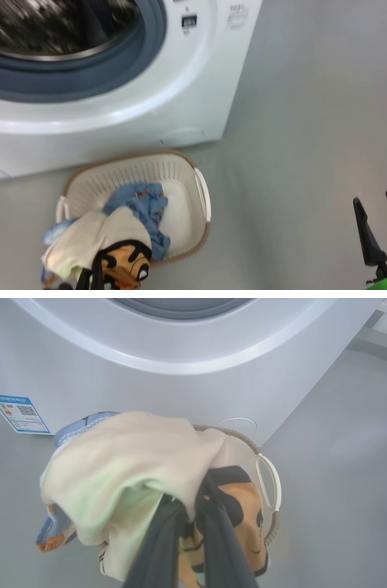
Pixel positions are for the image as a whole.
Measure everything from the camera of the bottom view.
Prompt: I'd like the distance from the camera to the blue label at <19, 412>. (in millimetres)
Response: Approximately 369 millimetres.

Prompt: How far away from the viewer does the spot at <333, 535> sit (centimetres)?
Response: Around 46.7 centimetres.

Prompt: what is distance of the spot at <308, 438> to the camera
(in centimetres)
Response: Around 62.2 centimetres.

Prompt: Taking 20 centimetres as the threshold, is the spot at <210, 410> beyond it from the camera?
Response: Yes

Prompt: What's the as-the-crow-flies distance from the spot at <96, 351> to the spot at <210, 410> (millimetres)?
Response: About 219 millimetres apart.

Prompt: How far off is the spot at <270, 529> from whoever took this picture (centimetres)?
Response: That's 30.8 centimetres.

